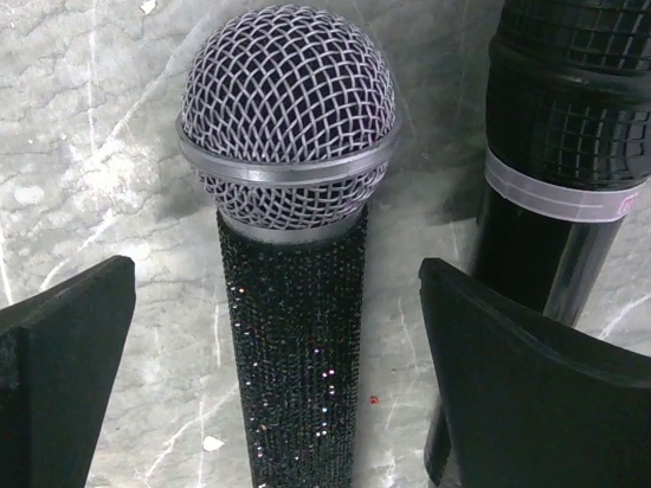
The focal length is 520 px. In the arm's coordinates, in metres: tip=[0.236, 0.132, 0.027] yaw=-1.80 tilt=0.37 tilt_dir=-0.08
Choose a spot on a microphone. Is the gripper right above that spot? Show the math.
Microphone: at (287, 120)
Spot straight below the gripper: (274, 265)
Gap right in the image: about 0.006 m
Gap up in the image: about 0.055 m
Image right, in the arm's axes = (cos(yaw), sin(yaw)) = (cos(-1.80), sin(-1.80)) = (-0.227, -0.974)
Image up, in the arm's axes = (-sin(yaw), cos(yaw)) = (0.974, -0.227)
Move = gap right * image right + gap up * image up = 0.006 * (-0.227, -0.974) + 0.055 * (0.974, -0.227) = (0.052, -0.018) m
Target = tip + move = (0.236, 0.132) + (0.052, -0.018) = (0.288, 0.114) m
Distance to move = sqrt(0.052^2 + (-0.018)^2) = 0.055 m
Lined up (within 0.02 m)? 0.055 >= 0.02, so no
